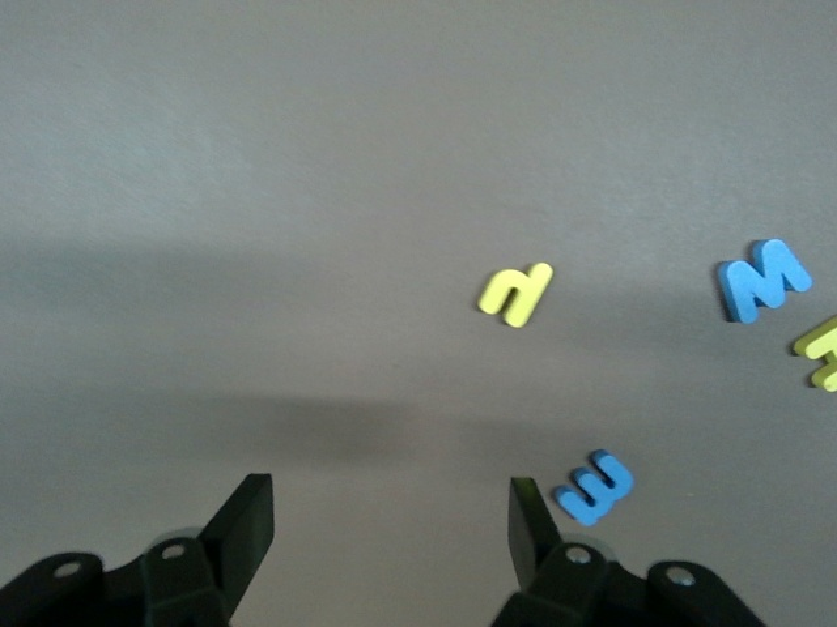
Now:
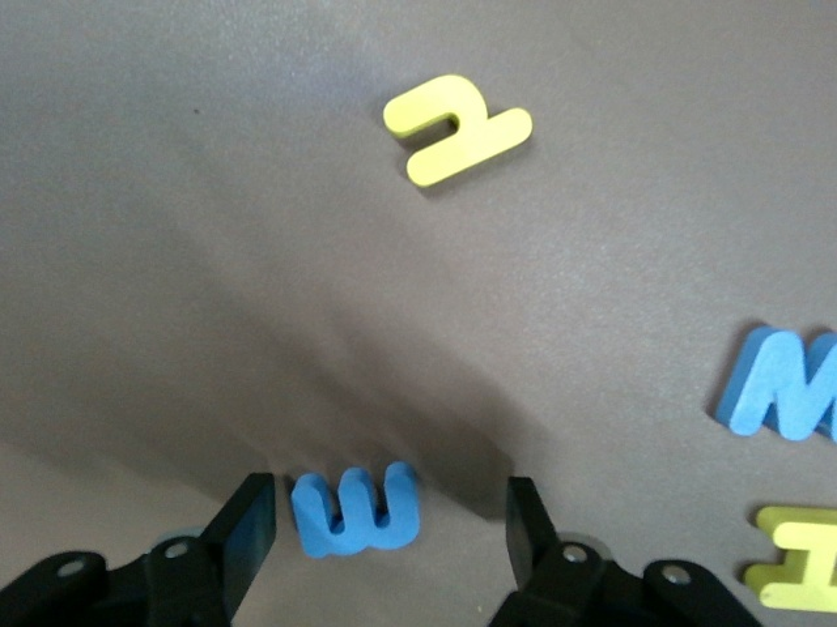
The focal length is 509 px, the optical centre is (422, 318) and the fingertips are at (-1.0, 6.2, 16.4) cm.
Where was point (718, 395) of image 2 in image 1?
[726, 308]
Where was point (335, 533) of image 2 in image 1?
[593, 505]
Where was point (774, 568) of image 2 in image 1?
[825, 368]
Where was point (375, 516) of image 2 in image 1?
[606, 484]
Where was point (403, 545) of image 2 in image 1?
[629, 491]
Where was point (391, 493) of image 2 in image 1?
[606, 468]
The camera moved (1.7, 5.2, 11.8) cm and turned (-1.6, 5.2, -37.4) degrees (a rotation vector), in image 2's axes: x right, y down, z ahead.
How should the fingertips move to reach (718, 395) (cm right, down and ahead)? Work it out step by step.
In image 1: (726, 308)
Lens distortion: small
With the camera's turn undone = (726, 308) rotated by (1.6, -5.2, 37.4) degrees = (620, 459)
Parallax in x = 620 − 718 = -98 px
Pixels from centre = 620 − 422 = 198 px
Depth = (focal length × move right − pixels from centre × move ahead) ÷ parallax = (509 × 1.7 − 198 × 11.8) ÷ (-98) = (865.3 − 2336.4) ÷ (-98) = -1471.1 ÷ (-98) = 15.0 cm
Right of the camera = (x − centre x) × depth ÷ focal length = (718 − 422) × 15.0 ÷ 509 = 8.7 cm
Down from the camera = (y − centre y) × depth ÷ focal length = (395 − 318) × 15.0 ÷ 509 = 2.3 cm
Offset = (right, down, depth) − fingertips = (8.7, 2.3, 15.0) − (-1.0, 6.2, 16.4) = (9.7, -3.9, -1.4) cm
If I closed now, would that point be between the fingertips? no
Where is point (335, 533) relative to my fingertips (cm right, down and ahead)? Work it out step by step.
In image 1: (593, 505)
Lens distortion: small
With the camera's turn undone = (593, 505) rotated by (1.6, -5.2, 37.4) degrees = (406, 537)
Parallax in x = 406 − 335 = 71 px
Pixels from centre = 406 − 422 = -16 px
Depth = (focal length × move right − pixels from centre × move ahead) ÷ parallax = (509 × 1.7 − (-16) × 11.8) ÷ 71 = (865.3 − (-188.8)) ÷ 71 = 1054.1 ÷ 71 = 14.8 cm
Right of the camera = (x − centre x) × depth ÷ focal length = (335 − 422) × 14.8 ÷ 509 = -2.5 cm
Down from the camera = (y − centre y) × depth ÷ focal length = (533 − 318) × 14.8 ÷ 509 = 6.3 cm
Offset = (right, down, depth) − fingertips = (-2.5, 6.3, 14.8) − (-1.0, 6.2, 16.4) = (-1.5, 0.1, -1.6) cm
If I closed now, would that point be between the fingertips? yes
